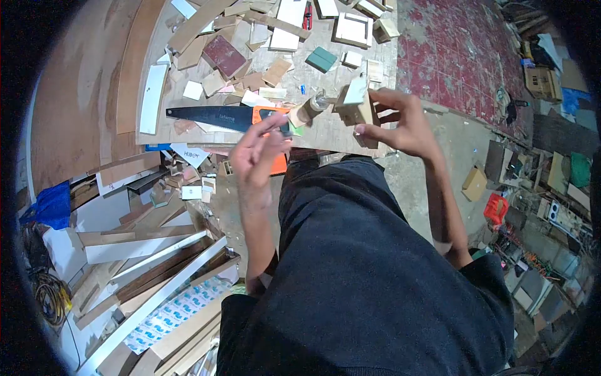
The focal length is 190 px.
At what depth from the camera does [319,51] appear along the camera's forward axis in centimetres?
56.2

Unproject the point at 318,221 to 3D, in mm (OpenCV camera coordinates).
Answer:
(14, 48, 342)

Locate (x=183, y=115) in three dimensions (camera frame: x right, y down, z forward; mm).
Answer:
(-508, -315, 594)

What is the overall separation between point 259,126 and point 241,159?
0.175 ft

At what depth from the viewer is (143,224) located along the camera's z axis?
1.00 m

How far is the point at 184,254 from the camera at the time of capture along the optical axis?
4.359 ft

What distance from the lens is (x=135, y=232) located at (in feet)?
2.98

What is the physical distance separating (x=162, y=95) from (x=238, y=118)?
1.282 ft

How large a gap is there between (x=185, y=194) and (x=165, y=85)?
1.03 m

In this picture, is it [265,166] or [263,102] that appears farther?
[263,102]

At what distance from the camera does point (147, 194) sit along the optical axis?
1159mm

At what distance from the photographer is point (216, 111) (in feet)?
1.99

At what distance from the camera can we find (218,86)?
0.56m

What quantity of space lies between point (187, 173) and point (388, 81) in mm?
1544

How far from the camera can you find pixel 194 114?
60.0 cm

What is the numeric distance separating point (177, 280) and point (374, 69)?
5.831ft

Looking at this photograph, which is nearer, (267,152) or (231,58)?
(267,152)

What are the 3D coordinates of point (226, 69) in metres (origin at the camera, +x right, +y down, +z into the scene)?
(-0.296, -0.437, 0.521)

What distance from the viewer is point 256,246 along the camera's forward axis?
12.07 inches

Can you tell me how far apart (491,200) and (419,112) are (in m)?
2.68
